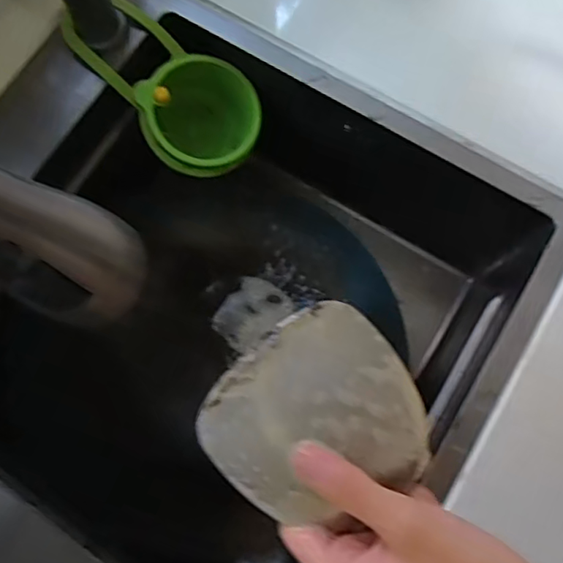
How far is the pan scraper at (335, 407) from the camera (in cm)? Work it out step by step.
Opposite edges: (239, 492), (400, 358)
Physical size: about 9.9 cm
Apparent size = sqrt((400 - 239)^2 + (492 - 358)^2) = 209 px
Focal length: about 590 px
Depth = focal length * physical size / apparent size = 590 * 9.9 / 209 = 27.9 cm
